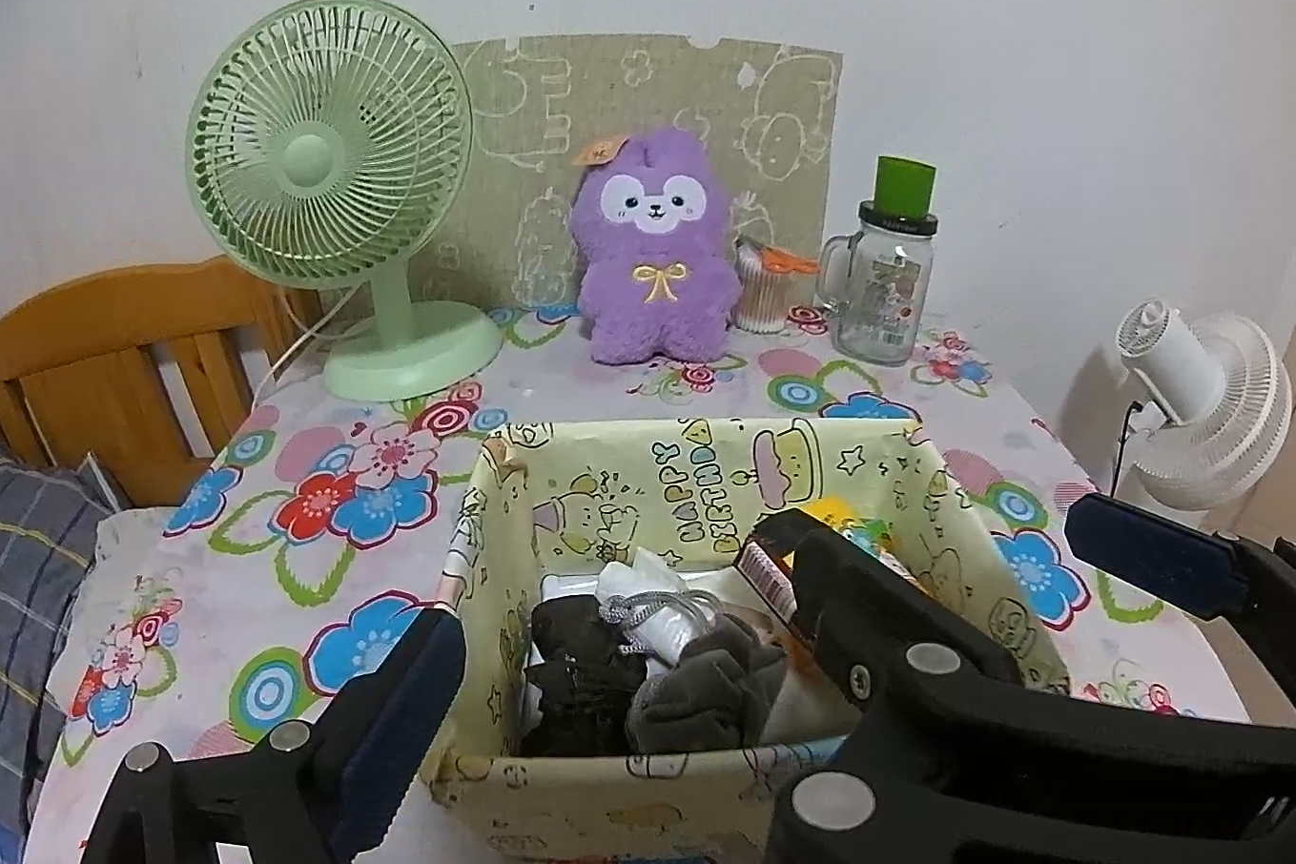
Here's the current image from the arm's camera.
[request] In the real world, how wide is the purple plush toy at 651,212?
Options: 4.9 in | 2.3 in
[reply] 4.9 in
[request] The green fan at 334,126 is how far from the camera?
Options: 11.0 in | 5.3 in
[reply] 11.0 in
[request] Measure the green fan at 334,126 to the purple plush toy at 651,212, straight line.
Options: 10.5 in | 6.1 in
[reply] 10.5 in
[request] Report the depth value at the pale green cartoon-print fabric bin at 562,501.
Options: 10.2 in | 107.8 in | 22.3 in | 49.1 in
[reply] 10.2 in
